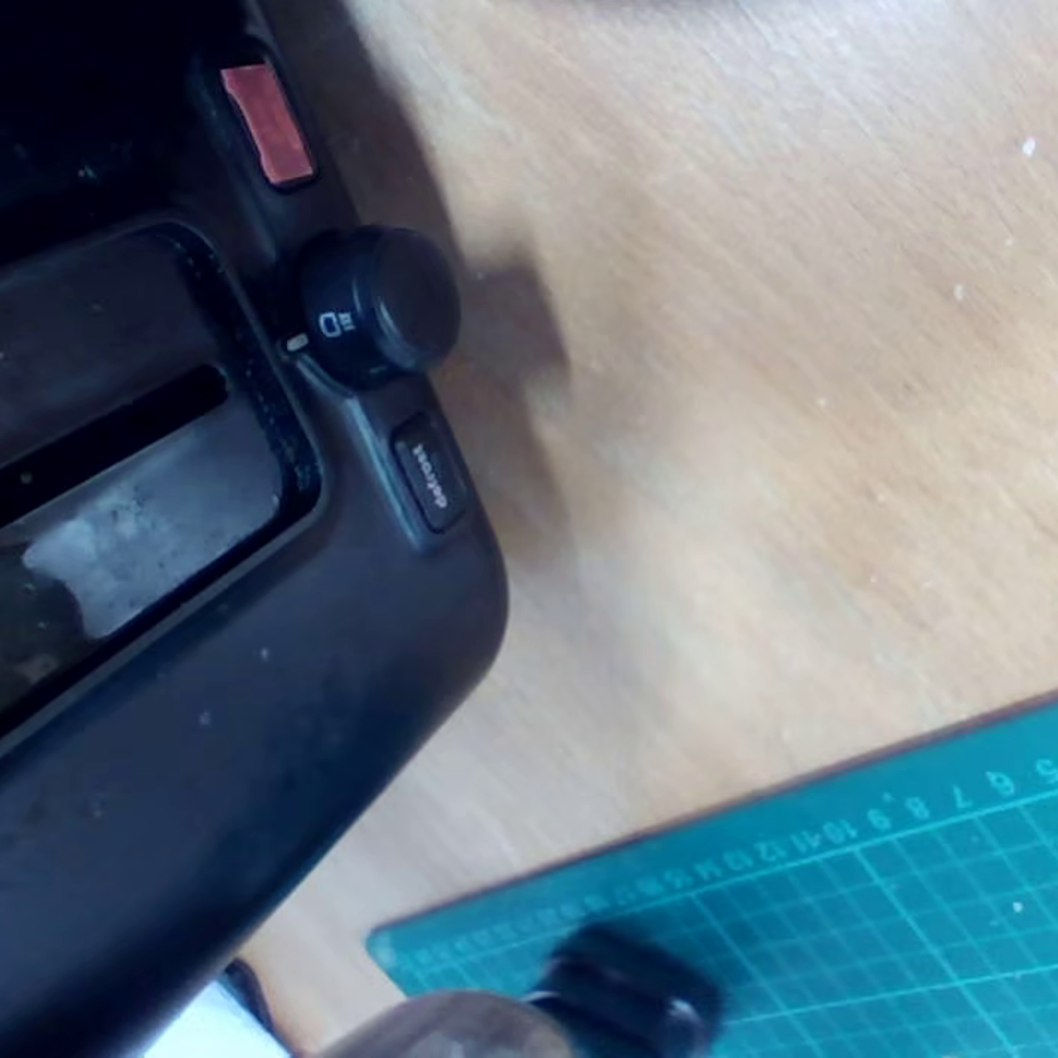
**Is the round black dial more than 0.02 m in width? Reply YES or NO.**
YES

**At what distance from the camera does the round black dial appear? Use a full sentence.**
The depth at the round black dial is 0.226 m.

**Distance between the round black dial and the small red button please
Use a full sentence.**
The Euclidean distance from the round black dial to the small red button measures 0.044 m.

**Estimate how far from the lens the mat is. Use a full sentence.**
The distance between the lens and the mat is 0.310 m.

